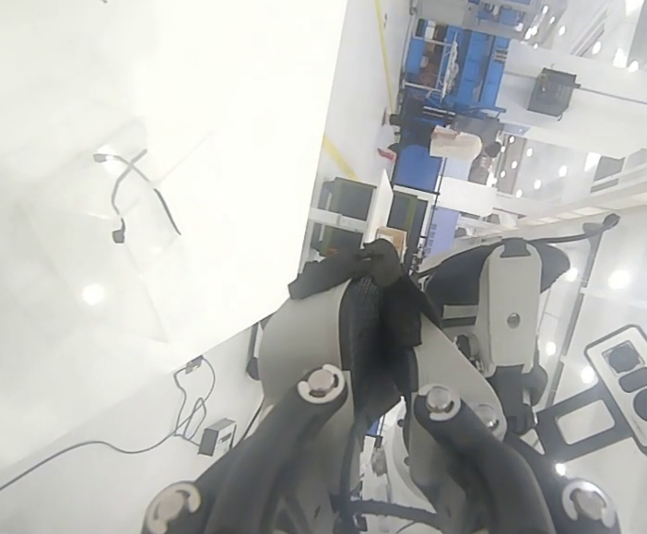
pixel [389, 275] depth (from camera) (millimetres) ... 128
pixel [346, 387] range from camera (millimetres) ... 93
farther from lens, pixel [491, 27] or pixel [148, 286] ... pixel [491, 27]
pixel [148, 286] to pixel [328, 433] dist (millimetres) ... 251
